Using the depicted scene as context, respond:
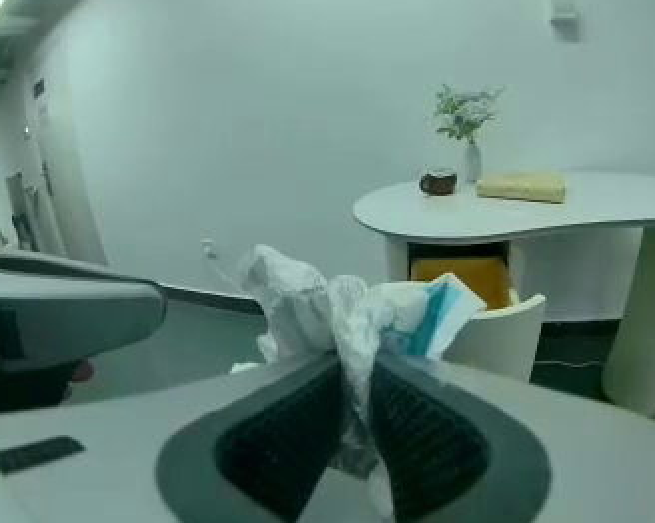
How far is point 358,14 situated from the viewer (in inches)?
35.81

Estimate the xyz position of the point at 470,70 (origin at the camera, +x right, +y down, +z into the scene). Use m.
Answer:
(0.500, -0.665, 0.859)

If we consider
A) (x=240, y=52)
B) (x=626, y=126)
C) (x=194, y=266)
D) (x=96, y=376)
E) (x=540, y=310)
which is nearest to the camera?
(x=540, y=310)

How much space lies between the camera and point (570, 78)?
73.0cm

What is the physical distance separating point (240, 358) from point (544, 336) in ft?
4.725

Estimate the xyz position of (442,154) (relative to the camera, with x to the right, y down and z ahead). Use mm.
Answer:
(432, -397, 1036)

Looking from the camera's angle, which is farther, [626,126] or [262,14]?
[262,14]

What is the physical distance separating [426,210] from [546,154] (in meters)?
0.624

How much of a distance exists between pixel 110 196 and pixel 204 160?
1105 mm

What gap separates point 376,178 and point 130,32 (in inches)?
68.60

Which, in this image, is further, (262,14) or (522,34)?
(262,14)

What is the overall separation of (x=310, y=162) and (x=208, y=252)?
35.43 inches

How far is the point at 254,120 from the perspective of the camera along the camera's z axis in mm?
1285

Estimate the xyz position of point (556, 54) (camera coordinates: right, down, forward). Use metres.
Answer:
(0.784, -0.689, 0.713)

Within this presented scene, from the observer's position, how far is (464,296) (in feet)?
0.373

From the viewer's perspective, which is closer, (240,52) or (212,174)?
(240,52)

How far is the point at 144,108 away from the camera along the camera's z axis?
1533 mm

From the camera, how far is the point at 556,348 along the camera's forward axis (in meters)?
1.104

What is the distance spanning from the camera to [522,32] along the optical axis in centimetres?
72.6

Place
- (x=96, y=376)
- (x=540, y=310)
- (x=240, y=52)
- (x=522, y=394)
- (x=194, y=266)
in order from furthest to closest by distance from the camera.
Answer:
(x=194, y=266), (x=96, y=376), (x=240, y=52), (x=540, y=310), (x=522, y=394)

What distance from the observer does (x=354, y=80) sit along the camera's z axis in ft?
3.397

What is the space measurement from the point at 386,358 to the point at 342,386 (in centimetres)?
2.1

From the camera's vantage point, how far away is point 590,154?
0.813 m
